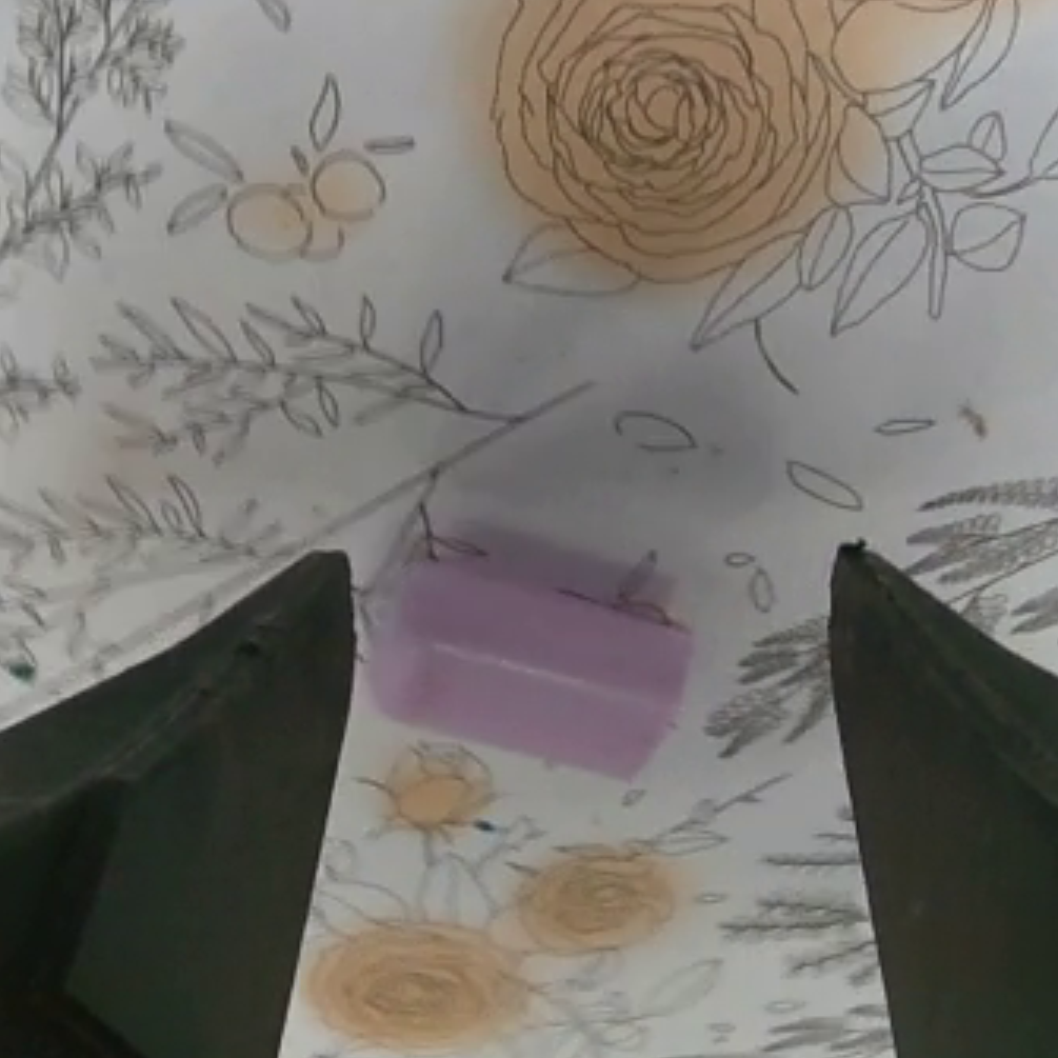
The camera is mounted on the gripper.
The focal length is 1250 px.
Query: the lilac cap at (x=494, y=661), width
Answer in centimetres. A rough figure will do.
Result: Approximately 2 cm.
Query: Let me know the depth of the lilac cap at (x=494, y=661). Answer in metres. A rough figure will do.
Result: Approximately 0.16 m.
